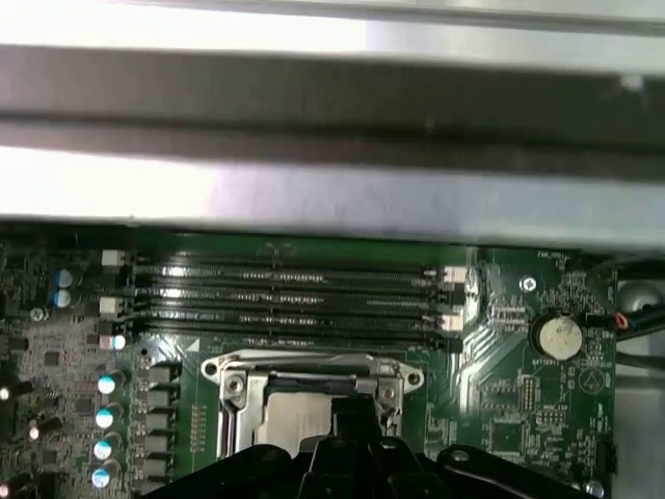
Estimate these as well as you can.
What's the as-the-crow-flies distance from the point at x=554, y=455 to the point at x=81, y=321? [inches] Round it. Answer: 9 inches
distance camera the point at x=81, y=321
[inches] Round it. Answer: It's 7 inches away.
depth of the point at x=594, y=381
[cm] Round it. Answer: Roughly 19 centimeters.
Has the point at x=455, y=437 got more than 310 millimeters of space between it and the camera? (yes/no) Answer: no
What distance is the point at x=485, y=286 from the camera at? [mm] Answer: Looks like 193 millimeters.
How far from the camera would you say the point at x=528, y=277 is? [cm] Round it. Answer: 19 centimeters from the camera.
